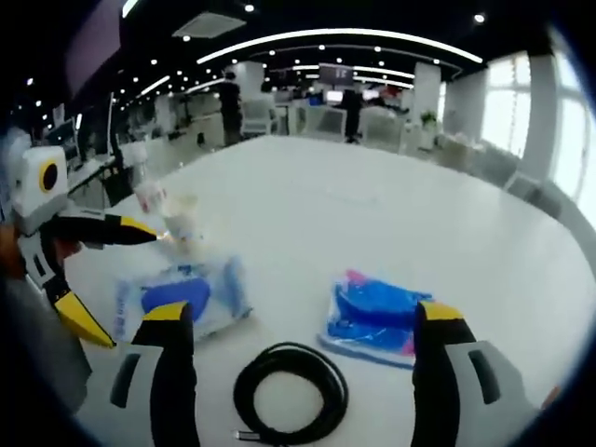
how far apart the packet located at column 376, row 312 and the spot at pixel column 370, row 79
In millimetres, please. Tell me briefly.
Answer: About 6308mm apart.
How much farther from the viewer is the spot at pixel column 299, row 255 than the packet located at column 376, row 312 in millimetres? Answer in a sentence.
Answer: It's 110mm farther away.
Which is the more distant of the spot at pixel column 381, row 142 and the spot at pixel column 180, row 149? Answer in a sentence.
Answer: That would be the spot at pixel column 180, row 149.
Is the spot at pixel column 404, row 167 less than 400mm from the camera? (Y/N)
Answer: N
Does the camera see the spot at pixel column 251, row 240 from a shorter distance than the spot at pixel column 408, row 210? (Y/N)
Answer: Y
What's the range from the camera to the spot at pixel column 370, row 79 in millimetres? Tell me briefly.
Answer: Looks like 4470mm.
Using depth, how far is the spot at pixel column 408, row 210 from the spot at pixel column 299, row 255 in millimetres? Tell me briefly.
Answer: Somewhere around 285mm.
